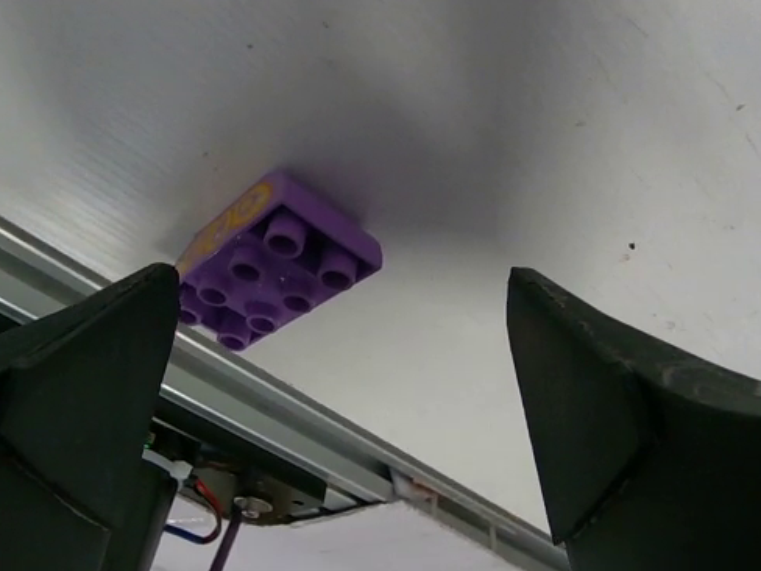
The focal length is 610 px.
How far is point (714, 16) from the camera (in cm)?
11.2
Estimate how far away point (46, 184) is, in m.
0.177
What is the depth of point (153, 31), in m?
0.134
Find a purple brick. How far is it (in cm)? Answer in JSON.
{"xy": [281, 251], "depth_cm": 14.6}
